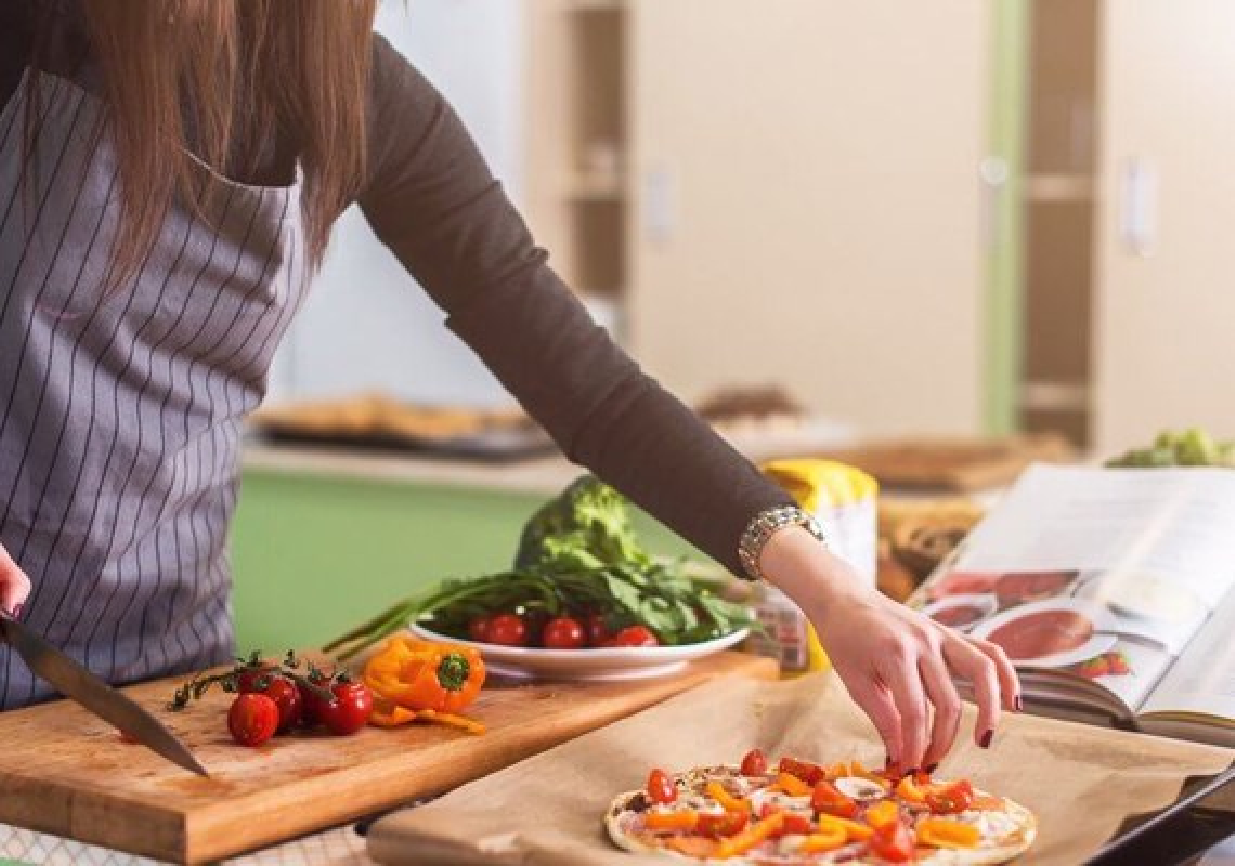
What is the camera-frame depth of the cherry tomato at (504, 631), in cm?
201.1
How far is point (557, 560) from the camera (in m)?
2.078
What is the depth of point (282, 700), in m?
1.792
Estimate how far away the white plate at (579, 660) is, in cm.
198.8
